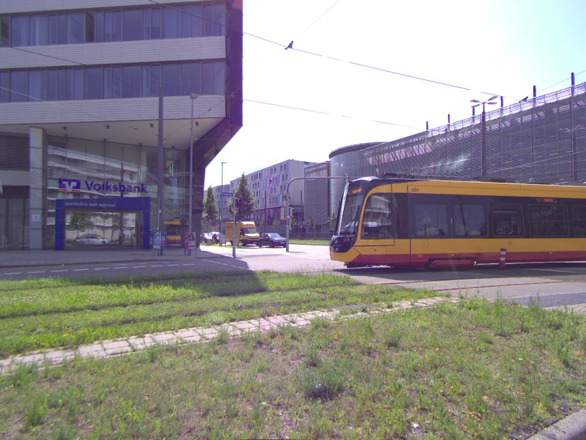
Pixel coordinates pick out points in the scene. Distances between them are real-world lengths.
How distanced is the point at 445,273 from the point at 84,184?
26781 millimetres

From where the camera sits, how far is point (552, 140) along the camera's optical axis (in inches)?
2373

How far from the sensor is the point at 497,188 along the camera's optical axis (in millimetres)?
14669

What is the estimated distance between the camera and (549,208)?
18545 mm

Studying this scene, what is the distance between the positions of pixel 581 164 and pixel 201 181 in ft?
190

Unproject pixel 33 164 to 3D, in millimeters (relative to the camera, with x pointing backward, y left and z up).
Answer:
(-24115, 18004, 3672)

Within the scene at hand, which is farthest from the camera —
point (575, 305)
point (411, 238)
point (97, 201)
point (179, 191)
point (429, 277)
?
point (179, 191)

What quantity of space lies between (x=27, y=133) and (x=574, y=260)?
32.7 meters

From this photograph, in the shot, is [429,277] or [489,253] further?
[489,253]

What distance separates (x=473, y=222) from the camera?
1495cm

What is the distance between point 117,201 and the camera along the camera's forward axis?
2645 centimetres

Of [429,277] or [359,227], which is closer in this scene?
[429,277]

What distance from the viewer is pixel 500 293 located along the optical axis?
8273 millimetres

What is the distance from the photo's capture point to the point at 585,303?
23.1 feet

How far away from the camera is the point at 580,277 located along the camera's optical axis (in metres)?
11.1

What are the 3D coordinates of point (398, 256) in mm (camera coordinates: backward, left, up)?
(-13190, -3787, -1260)

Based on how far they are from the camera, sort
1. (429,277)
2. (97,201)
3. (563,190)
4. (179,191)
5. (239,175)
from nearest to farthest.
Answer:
1. (429,277)
2. (563,190)
3. (97,201)
4. (179,191)
5. (239,175)

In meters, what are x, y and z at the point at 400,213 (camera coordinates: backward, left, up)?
(-13.22, -3.85, 0.20)

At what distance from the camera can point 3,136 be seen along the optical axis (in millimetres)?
25342

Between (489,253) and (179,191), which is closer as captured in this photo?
(489,253)

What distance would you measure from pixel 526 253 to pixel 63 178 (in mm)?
29550

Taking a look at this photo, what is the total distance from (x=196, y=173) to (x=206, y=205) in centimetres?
1306

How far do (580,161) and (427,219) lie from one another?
5851cm
